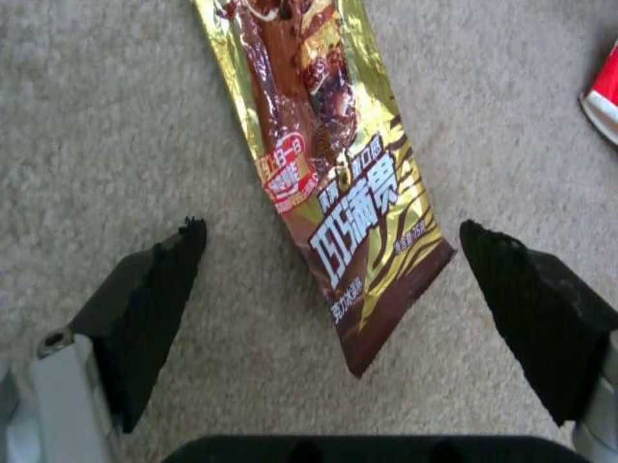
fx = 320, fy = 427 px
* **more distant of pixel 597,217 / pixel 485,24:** Pixel 597,217
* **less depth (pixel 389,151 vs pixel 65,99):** Pixel 65,99
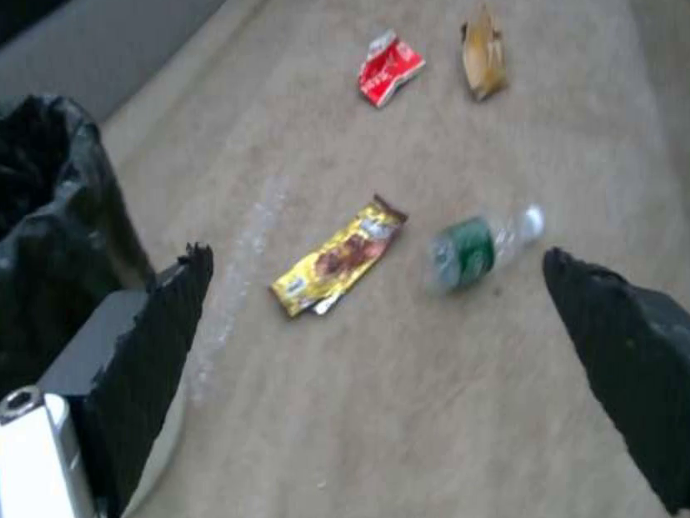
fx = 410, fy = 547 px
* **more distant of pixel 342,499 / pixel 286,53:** Pixel 286,53
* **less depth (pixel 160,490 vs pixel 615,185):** Pixel 160,490
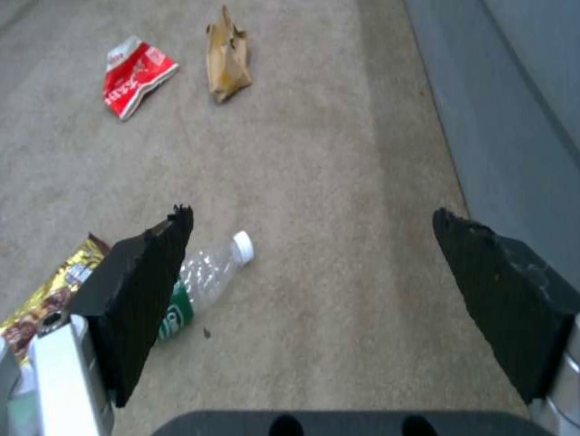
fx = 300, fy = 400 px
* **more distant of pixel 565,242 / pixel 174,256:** Pixel 565,242
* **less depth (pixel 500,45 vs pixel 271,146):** Pixel 500,45
